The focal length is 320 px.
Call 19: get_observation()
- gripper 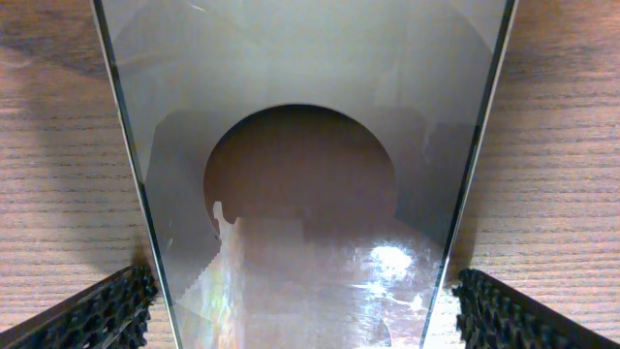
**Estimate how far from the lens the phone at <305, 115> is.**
It's 2.7 in away.

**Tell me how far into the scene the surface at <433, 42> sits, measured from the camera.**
I'd estimate 2.5 in.

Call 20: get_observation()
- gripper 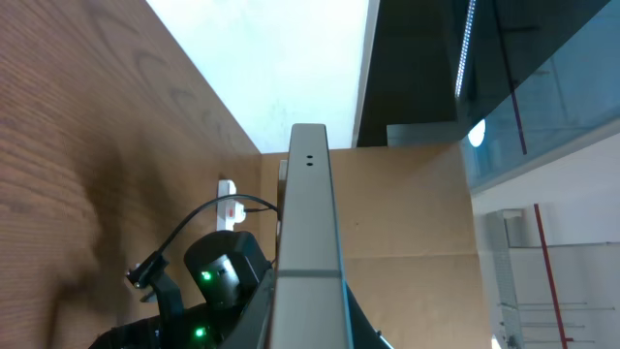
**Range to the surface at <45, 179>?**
Around 12.2 in.

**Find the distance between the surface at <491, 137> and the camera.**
Somewhere near 119.0 in.

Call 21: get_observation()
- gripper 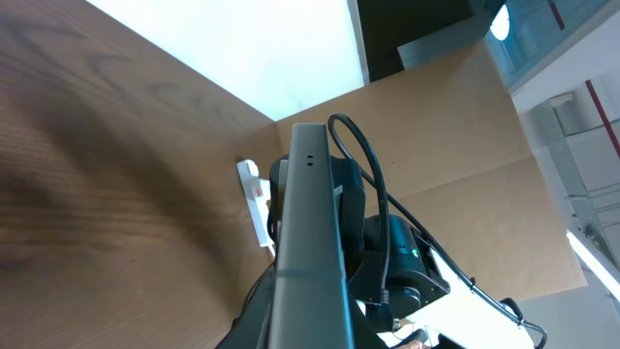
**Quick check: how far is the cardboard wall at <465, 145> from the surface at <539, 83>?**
Just about 64.1 in.

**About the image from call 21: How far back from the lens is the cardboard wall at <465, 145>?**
38.7 in.

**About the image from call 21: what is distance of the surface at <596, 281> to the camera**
Close to 102.1 in.

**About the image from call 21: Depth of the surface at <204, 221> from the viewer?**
Depth: 21.8 in.

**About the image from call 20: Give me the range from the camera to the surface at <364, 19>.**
22.1 in, roughly.

